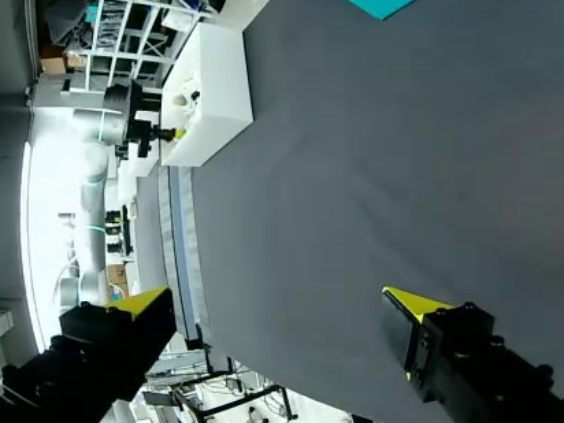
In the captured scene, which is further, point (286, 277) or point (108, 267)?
point (108, 267)

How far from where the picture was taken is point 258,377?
192.7 cm

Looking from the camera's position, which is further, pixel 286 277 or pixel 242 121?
pixel 242 121

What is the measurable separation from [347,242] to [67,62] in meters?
5.201

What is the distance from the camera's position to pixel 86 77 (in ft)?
11.509

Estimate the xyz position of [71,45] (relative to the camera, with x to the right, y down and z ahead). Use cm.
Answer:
(-282.5, -214.1, 258.8)

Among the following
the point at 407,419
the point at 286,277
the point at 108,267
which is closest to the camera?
the point at 407,419

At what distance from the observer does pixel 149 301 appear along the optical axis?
0.092 m

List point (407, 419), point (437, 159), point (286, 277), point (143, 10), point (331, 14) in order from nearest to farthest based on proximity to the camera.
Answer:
point (437, 159) < point (407, 419) < point (331, 14) < point (286, 277) < point (143, 10)

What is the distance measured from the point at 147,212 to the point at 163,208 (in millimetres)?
493

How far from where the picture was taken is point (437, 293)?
13.42 inches

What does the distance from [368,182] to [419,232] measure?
0.113 m

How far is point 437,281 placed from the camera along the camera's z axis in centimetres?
34.1

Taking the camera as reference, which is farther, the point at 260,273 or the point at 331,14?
the point at 260,273

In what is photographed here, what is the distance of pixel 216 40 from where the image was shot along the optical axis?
65.9 centimetres

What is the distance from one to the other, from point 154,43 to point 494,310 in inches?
190.67

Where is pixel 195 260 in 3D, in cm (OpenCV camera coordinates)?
(-33.6, 19.5, 107.2)

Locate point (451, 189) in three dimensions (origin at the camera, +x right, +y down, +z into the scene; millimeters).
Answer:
(217, -24, 323)

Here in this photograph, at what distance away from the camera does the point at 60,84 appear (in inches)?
142.62

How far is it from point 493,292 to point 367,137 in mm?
294

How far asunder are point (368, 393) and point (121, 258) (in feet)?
14.256

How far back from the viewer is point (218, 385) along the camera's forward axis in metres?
2.870

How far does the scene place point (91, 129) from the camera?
67.9 centimetres
